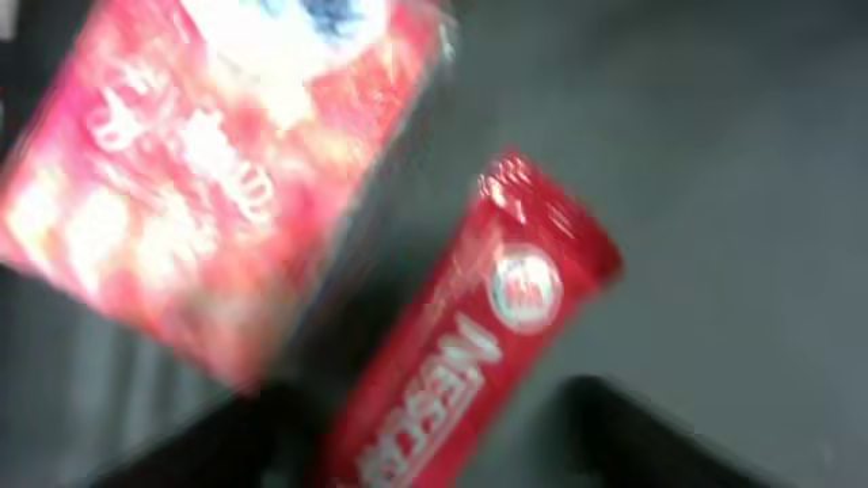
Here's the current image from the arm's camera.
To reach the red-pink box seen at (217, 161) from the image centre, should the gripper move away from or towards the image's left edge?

towards

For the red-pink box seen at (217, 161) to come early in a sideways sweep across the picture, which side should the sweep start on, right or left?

left

